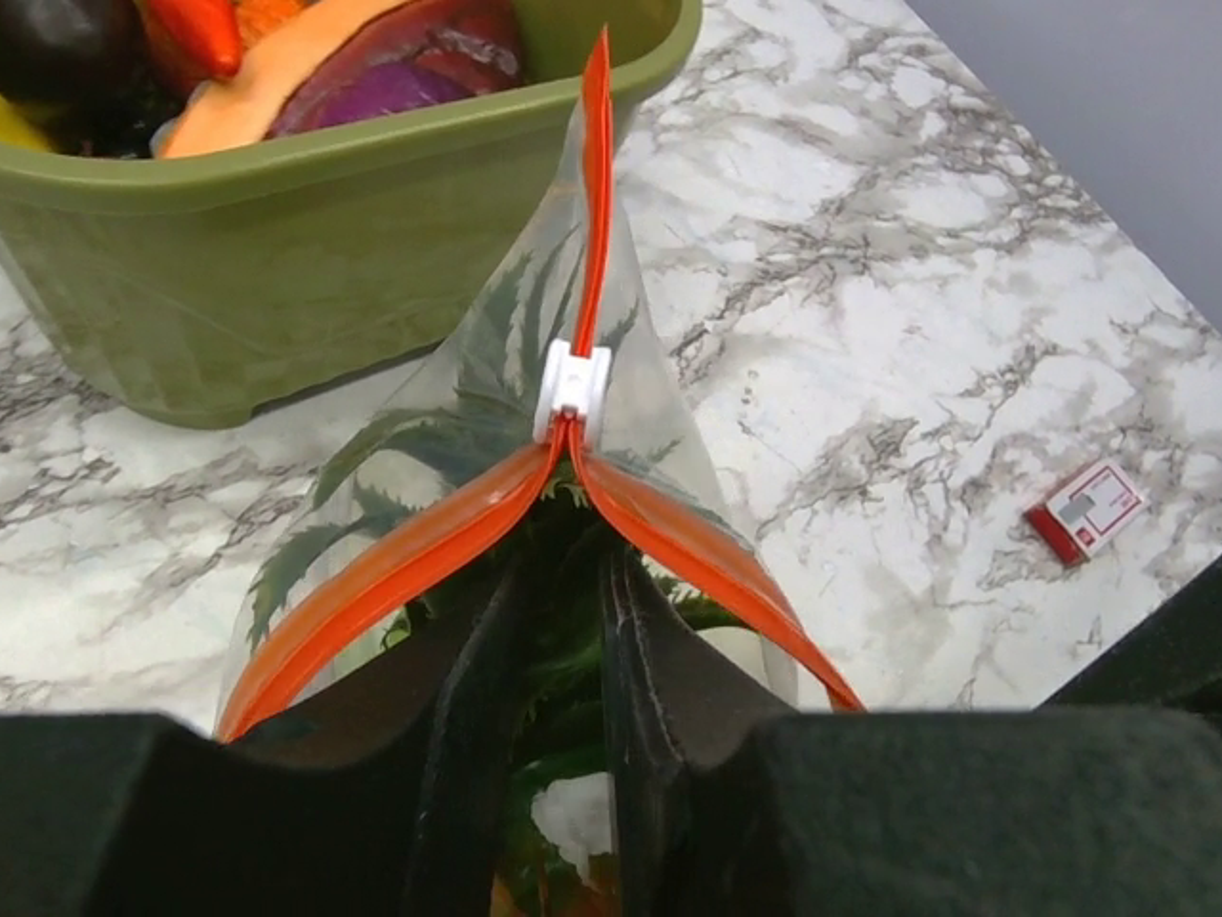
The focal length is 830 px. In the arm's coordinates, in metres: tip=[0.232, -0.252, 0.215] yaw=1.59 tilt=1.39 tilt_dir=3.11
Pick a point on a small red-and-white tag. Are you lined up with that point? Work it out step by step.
Small red-and-white tag: at (1091, 507)
Where the gripper would land, going straight down: (561, 571)
Offset right in the picture: about 0.342 m
Offset up in the picture: about 0.146 m
Picture right, in the arm's axes = (cos(yaw), sin(yaw)) = (cos(1.59), sin(1.59)) = (-0.019, 1.000)
Picture up, in the arm's axes = (-sin(yaw), cos(yaw)) = (-1.000, -0.019)
Move = offset right * picture right + offset up * picture up = 0.342 * (-0.019, 1.000) + 0.146 * (-1.000, -0.019) = (-0.152, 0.339) m
Goal = tip + move = (0.232, -0.252) + (-0.152, 0.339) = (0.080, 0.087) m
Distance to move = sqrt((-0.152)^2 + 0.339^2) = 0.372 m
Lined up (within 0.02 m)? 0.372 >= 0.02, so no
